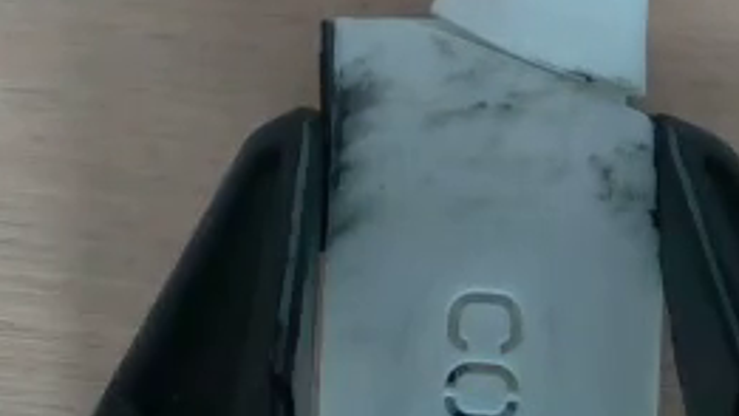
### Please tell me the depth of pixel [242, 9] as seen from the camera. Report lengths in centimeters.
14.4

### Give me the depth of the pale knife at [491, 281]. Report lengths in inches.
4.5

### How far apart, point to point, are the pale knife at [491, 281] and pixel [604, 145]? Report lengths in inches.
0.9

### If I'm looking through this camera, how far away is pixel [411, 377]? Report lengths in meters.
0.116

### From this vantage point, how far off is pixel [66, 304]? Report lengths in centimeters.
14.9

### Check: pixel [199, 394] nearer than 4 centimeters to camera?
no

